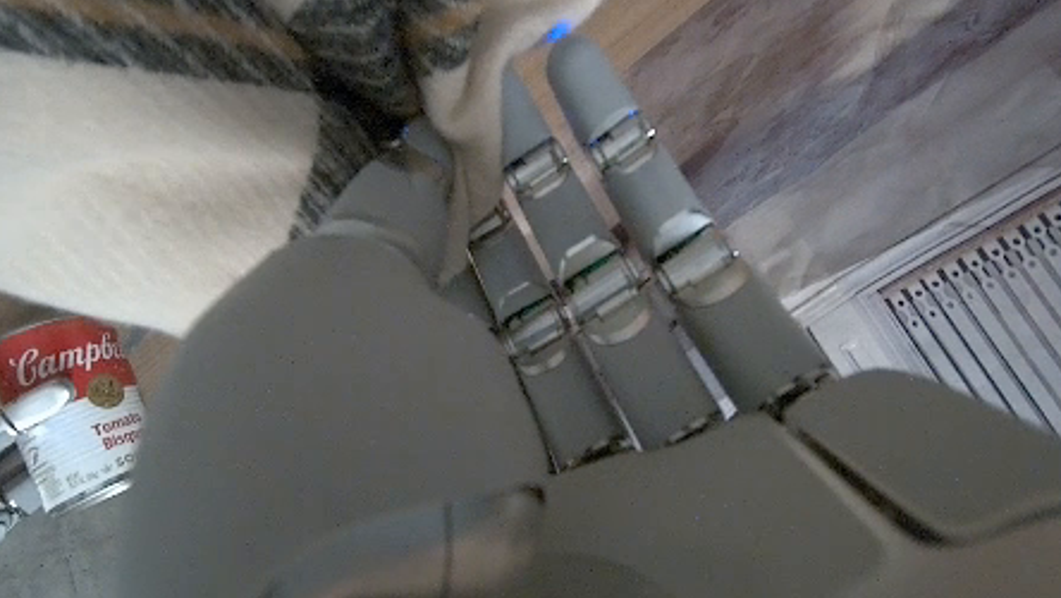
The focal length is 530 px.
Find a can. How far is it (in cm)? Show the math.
Location: (80, 446)
Edges: (40, 323), (111, 495)
Apparent span = √((111 − 40)² + (495 − 323)²) = 186 px
Actual span ≈ 10.3 cm
Depth = focal length × actual span / apparent span = 530 × 10.3 / 186 = 29.3 cm
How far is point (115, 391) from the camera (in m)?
0.33
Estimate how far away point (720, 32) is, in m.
0.51
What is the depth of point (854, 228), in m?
0.44
